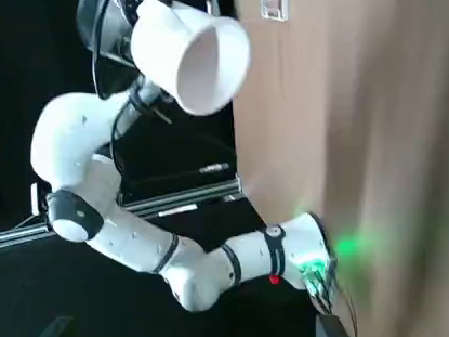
**How far does the hand need to go straight ahead to be even with the white cup near 190,54? Reply in plain English.**
Counting only the direction the gripper points, the white cup near 190,54 is ahead of the jaw tips by 0.256 m.

**Along the gripper frame's vertical axis, how far is the white cup near 190,54 from where the gripper points? Reply in plain English.**
Viewed through the wrist-mounted camera, the white cup near 190,54 is displaced vertically from the gripper's boresight by 0.137 m up.

**The white cup near 190,54, relative to the gripper: left side or right side? Reply in plain English.**
Measured against the claw, the white cup near 190,54 lies left.

